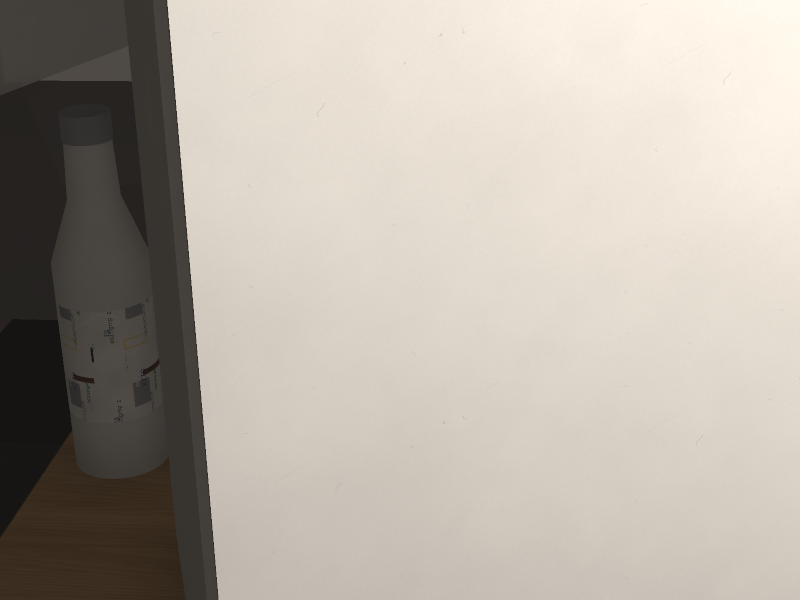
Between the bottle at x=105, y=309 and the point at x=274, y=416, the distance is 426 mm.
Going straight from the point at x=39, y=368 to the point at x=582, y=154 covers 2191 mm.
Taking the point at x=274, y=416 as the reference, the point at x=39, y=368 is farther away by 2057 mm.
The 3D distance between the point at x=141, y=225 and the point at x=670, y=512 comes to 3604 mm.
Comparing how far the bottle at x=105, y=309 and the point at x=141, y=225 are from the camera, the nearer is the bottle at x=105, y=309.
